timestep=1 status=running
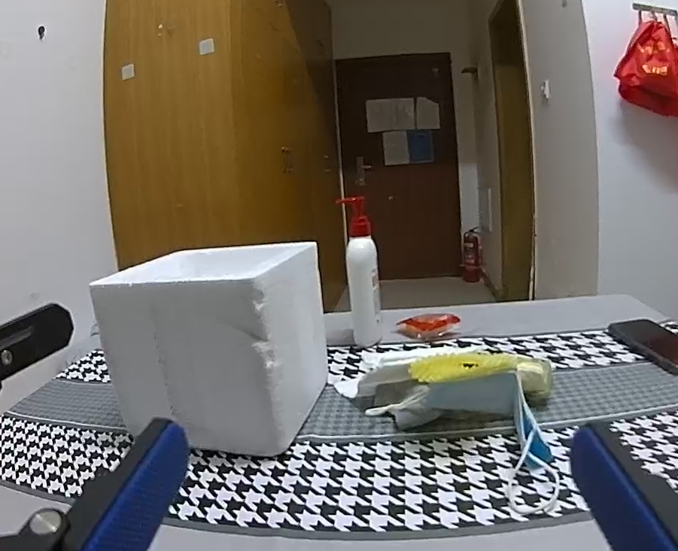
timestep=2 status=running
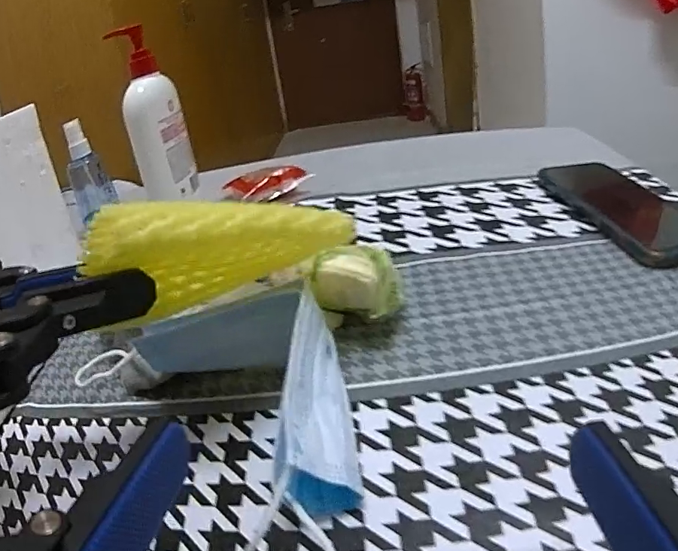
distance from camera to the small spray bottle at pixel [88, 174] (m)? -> Approx. 0.43 metres
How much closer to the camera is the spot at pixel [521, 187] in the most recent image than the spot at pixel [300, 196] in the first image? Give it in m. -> 2.24 metres
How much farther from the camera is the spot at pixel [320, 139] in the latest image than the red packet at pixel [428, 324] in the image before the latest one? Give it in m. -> 2.88 metres
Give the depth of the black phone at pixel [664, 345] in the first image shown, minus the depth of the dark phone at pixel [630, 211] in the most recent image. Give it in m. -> 0.18 metres
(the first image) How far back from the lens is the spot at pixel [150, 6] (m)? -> Approx. 1.54 metres
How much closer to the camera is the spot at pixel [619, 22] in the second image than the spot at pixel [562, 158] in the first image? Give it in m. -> 0.68 metres
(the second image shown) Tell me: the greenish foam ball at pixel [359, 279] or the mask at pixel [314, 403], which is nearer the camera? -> The mask
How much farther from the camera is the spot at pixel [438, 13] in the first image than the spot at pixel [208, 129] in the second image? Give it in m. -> 1.59 metres
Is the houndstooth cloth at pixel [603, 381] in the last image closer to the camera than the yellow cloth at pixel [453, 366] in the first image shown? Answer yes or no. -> Yes
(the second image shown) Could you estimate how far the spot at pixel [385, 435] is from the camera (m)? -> Approx. 0.19 metres
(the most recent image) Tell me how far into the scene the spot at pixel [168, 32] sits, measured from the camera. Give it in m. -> Approx. 1.61 metres
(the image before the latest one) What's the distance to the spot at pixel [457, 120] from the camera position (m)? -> Approx. 3.85 metres
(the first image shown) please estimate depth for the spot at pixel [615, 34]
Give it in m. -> Approx. 1.22 metres
